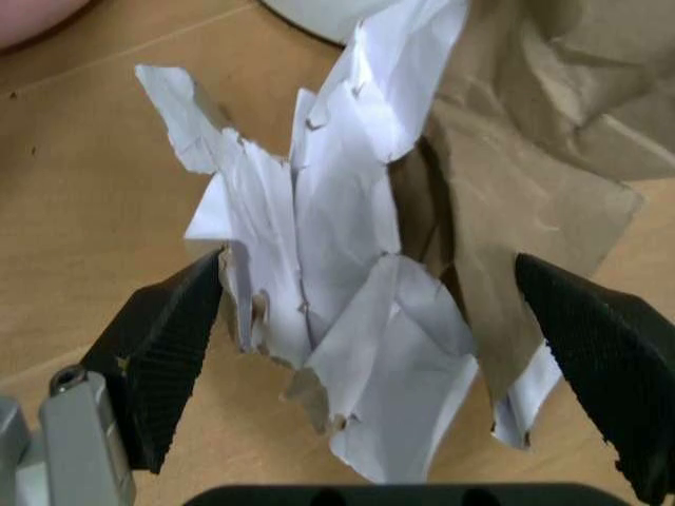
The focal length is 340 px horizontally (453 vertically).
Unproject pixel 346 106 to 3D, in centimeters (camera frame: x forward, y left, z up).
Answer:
(12.1, -0.4, 4.0)

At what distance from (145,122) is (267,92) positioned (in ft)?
0.237

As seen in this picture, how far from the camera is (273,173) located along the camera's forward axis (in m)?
0.122

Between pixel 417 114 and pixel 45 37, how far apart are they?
9.86 inches

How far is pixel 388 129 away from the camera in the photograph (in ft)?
0.405

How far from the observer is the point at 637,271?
145 millimetres

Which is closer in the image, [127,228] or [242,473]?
[242,473]

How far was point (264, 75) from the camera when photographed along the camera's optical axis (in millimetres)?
192

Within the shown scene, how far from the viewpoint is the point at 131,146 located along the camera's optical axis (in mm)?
189

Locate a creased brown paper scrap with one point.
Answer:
[527, 200]

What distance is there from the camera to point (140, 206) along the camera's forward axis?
0.177m

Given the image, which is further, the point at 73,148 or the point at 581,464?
the point at 73,148

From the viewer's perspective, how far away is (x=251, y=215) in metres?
0.121

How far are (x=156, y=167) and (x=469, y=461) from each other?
0.605 ft

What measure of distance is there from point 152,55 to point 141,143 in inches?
1.94

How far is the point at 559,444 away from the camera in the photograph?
130mm

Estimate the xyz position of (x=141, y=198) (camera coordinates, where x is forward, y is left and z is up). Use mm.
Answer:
(179, 101, 23)
